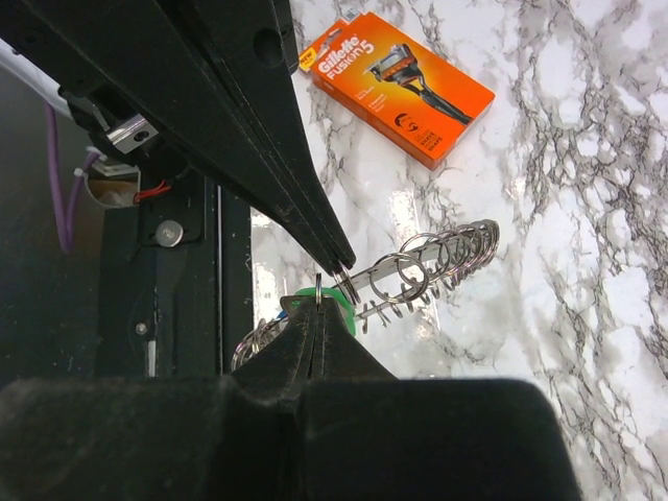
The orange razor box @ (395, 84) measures 105 mm across.
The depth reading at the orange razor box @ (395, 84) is 438 mm.
